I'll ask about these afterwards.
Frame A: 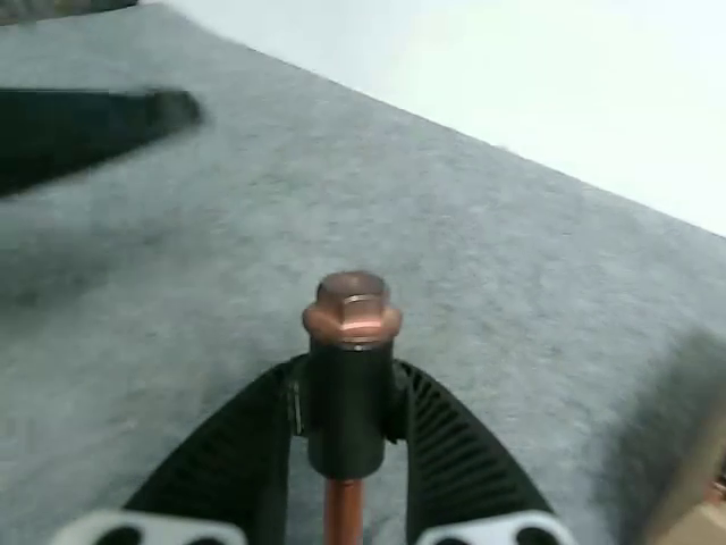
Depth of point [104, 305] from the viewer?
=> Somewhere near 266 mm.
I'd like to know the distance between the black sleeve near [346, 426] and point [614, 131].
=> Around 387 mm.
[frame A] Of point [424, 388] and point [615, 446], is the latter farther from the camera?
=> Yes.
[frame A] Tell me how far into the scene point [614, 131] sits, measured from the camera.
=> 413 mm, roughly.
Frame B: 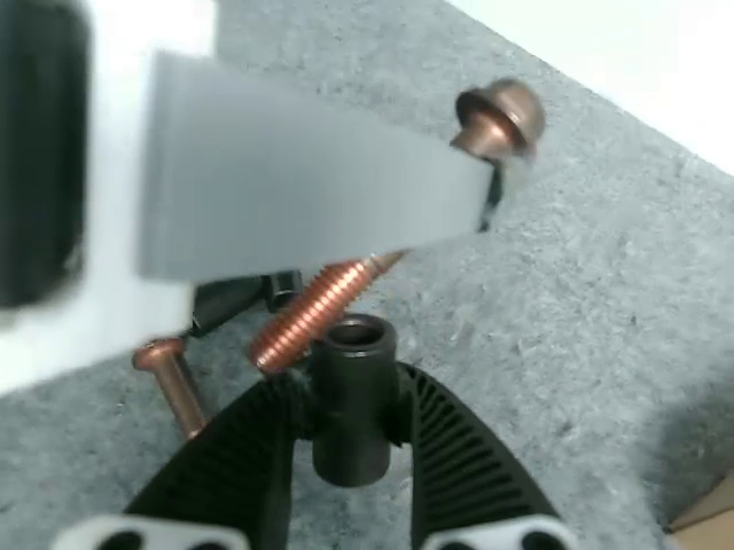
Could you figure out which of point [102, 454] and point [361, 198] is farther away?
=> I'd go with point [102, 454].
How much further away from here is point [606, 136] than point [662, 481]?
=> 177 mm behind.
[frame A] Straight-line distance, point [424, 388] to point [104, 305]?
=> approx 212 mm
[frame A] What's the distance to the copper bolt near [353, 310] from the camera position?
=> I'd say 107 mm.
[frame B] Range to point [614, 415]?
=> 233 mm or so.
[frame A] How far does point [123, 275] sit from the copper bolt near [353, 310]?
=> Somewhere around 222 mm.
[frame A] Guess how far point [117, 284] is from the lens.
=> Roughly 278 mm.
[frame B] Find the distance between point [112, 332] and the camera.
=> It's about 51 mm away.
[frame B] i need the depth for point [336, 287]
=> It's about 100 mm away.
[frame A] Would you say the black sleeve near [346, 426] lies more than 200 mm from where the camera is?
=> No.
